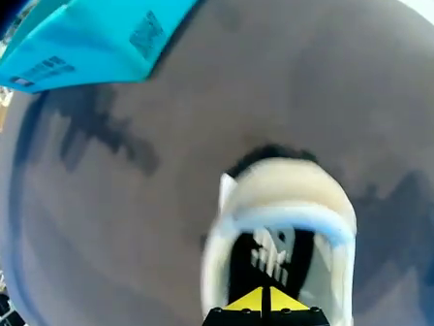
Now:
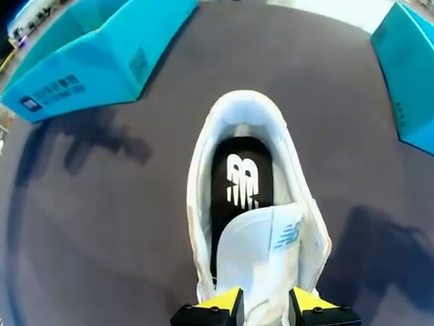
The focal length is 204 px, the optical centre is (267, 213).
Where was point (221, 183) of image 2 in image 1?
[245, 242]
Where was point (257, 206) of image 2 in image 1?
[285, 277]
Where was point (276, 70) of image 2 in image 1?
[339, 63]
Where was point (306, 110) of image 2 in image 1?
[368, 132]
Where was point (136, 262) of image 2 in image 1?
[143, 283]
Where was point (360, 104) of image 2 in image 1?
[429, 134]
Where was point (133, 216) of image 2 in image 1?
[138, 237]
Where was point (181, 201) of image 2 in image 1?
[195, 232]
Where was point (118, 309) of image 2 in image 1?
[125, 317]
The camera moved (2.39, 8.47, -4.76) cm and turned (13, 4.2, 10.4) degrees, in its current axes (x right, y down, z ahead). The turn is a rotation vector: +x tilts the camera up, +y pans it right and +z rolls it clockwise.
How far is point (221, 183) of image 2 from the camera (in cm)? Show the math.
Same point in image 1: (245, 242)
Lens distortion: small
Without the rotation = (245, 242) rotated by (-13, -4.2, -10.4) degrees = (238, 297)
Disparity in y = 297 − 183 = 114 px
Pixels from centre = 297 − 213 = 84 px
Depth = (focal length × move down − pixels from centre × move ahead) ÷ disparity = (204 × 8.47 − 84 × (-4.76)) ÷ 114 = (1727.88 − (-399.84)) ÷ 114 = 2127.72 ÷ 114 = 18.7 cm
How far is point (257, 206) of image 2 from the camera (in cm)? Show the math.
Same point in image 1: (285, 277)
Lens distortion: small
Without the rotation = (285, 277) rotated by (-13, -4.2, -10.4) degrees = (288, 328)
Disparity in y = 328 − 206 = 122 px
Pixels from centre = 328 − 213 = 115 px
Depth = (focal length × move down − pixels from centre × move ahead) ÷ disparity = (204 × 8.47 − 115 × (-4.76)) ÷ 122 = (1727.88 − (-547.4)) ÷ 122 = 2275.28 ÷ 122 = 18.6 cm
